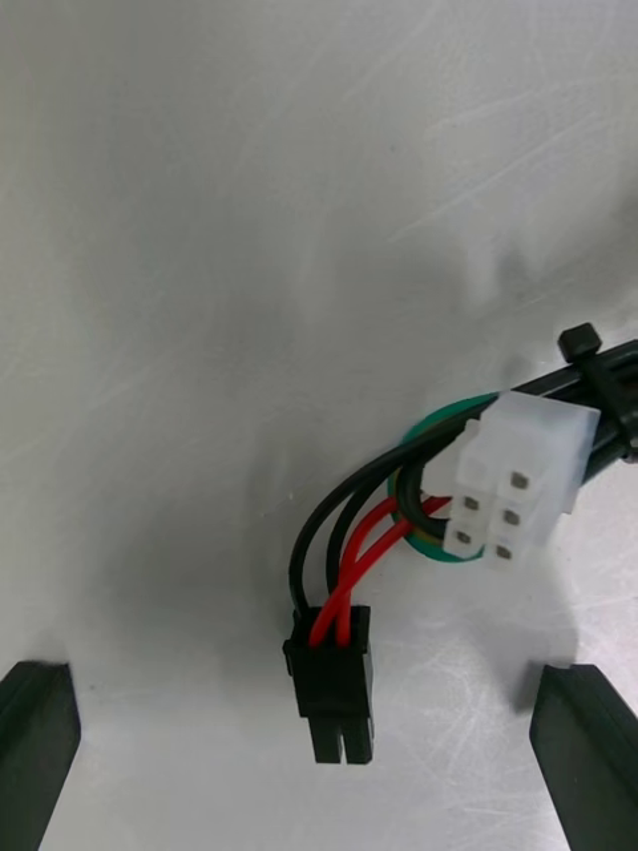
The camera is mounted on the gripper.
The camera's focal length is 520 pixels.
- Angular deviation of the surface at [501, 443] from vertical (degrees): 31
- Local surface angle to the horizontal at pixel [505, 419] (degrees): 79
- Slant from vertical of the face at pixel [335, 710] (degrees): 82
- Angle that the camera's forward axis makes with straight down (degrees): 17
